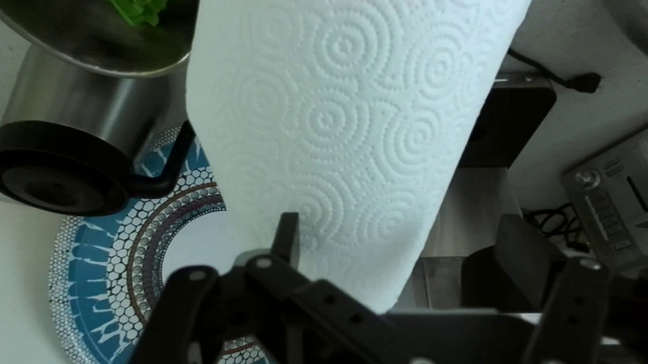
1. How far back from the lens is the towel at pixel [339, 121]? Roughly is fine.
14cm.
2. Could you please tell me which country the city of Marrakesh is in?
Morocco
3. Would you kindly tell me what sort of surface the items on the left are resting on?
They appear to be on a plain, light-coloured surface.
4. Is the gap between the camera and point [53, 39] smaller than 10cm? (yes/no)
No.
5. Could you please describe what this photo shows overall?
A black gripper is in front of a white sheet of paper towel embossed with circular dotted patterns. To the left are a shiny metal mug-like container with a black handle, a metal vessel with something bright green in it, and a round blue, white and brown patterned item. On the right there are dark objects, a cable and a grey device with a knob and buttons.
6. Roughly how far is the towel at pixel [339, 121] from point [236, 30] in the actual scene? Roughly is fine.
5cm.
